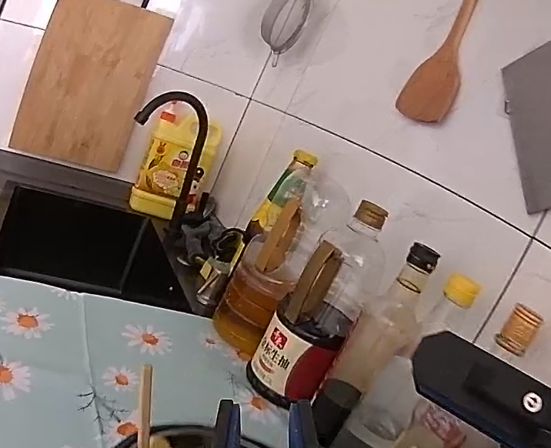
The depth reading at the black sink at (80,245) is 96.3 centimetres.
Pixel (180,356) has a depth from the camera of 55.5 centimetres.
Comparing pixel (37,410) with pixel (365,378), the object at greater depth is pixel (365,378).
